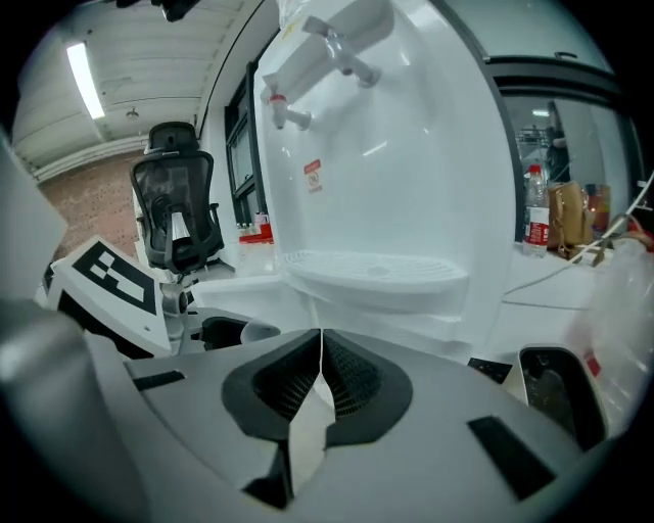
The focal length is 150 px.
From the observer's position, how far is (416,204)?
4.81 inches

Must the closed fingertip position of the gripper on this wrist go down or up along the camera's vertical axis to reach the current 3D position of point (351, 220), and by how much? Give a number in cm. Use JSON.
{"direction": "up", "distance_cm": 9.8}

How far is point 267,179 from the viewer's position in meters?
0.232

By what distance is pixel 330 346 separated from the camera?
0.090 metres

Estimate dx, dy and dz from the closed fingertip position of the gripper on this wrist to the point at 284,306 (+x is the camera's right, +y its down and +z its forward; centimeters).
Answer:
(-8.8, 5.7, 22.5)

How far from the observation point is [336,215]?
191mm

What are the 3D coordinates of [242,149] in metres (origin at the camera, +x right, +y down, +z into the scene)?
(-1.047, -1.351, 1.543)

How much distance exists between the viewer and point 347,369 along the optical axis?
0.075 metres

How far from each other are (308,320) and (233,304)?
20.7 cm

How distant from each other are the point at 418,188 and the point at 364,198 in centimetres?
5.8

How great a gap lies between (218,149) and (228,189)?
631mm

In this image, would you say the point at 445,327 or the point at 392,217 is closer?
the point at 445,327

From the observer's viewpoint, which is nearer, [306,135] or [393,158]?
[393,158]

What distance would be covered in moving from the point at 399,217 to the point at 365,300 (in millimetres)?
88

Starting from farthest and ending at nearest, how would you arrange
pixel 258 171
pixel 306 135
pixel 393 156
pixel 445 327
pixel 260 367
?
pixel 258 171 → pixel 306 135 → pixel 393 156 → pixel 445 327 → pixel 260 367

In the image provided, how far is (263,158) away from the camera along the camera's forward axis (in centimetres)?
22.4

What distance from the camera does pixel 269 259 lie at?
15.17 inches

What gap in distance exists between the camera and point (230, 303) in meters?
0.357

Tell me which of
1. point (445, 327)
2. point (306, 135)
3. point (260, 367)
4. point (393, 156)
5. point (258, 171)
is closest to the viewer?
point (260, 367)

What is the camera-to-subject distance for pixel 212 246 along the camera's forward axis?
0.841 meters

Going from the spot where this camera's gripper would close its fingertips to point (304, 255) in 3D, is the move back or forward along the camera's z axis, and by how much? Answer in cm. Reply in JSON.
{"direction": "forward", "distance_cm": 13.4}

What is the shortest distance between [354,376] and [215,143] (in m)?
2.808

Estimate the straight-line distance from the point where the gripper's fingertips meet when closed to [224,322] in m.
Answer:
0.108

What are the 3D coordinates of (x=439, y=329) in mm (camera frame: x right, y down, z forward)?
(91, 57, 101)

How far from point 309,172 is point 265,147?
0.098 metres

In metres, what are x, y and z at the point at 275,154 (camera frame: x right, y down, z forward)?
(-0.083, -0.167, 0.215)

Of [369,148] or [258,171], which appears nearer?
[369,148]
